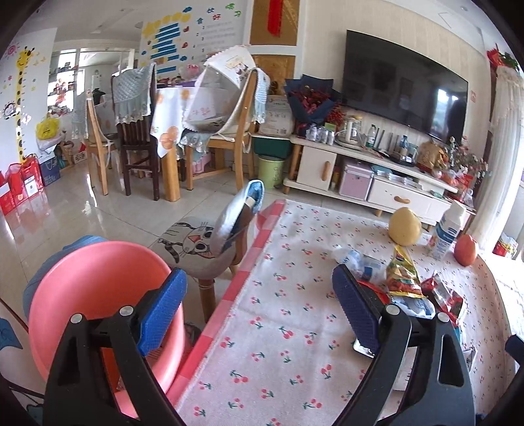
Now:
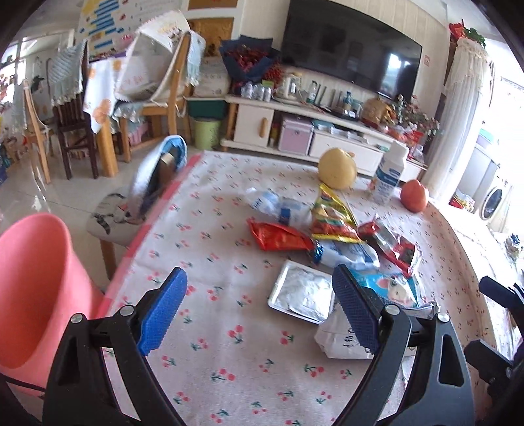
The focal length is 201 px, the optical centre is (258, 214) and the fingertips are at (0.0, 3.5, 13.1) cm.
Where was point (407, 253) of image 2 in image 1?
[457, 306]
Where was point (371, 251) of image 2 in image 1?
[430, 305]
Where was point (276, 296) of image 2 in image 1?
[360, 342]
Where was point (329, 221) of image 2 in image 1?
[403, 280]
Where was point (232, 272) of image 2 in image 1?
[325, 320]
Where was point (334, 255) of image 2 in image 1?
[404, 309]
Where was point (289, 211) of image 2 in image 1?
[371, 270]
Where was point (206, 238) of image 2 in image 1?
[301, 289]
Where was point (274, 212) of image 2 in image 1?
[358, 270]
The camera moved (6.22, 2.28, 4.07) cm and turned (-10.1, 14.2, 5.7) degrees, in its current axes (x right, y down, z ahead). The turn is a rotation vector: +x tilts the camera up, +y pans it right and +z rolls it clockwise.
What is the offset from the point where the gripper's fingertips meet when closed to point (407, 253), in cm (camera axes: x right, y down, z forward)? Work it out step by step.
Match in image 1: (457, 306)
Lens distortion: too large to triangulate
Estimated depth ≈ 23.3 cm
Right of the camera ≈ 22.0 cm
Down from the camera ≈ 5.8 cm
Offset = (right, down, depth) - fingertips = (22.0, 5.8, 23.3) - (0.0, 3.5, 13.1) = (22.0, 2.3, 10.2) cm
Between the fingers? no
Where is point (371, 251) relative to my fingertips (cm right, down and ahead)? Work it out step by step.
Match in image 1: (430, 305)
Lens distortion: too large to triangulate
Estimated depth ≈ 23.1 cm
Right of the camera ≈ 14.8 cm
Down from the camera ≈ 4.9 cm
Offset = (right, down, depth) - fingertips = (14.8, 4.9, 23.1) - (0.0, 3.5, 13.1) = (14.8, 1.4, 10.0) cm
Between the fingers? no
